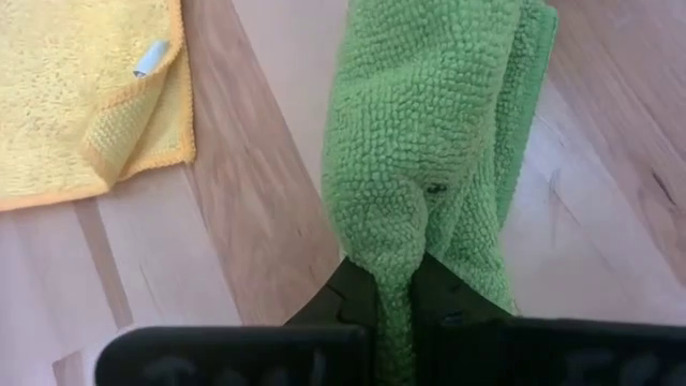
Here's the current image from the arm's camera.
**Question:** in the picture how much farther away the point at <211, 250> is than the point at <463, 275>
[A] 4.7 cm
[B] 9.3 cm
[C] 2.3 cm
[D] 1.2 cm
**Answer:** C

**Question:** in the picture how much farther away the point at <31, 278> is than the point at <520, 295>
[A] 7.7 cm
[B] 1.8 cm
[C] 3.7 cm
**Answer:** C

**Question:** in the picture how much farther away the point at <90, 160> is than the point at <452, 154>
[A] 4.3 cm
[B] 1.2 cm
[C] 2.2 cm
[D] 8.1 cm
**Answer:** A

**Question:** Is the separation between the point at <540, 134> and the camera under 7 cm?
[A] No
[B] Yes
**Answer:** A

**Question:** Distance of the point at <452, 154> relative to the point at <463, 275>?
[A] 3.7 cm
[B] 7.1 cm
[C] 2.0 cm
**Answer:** A

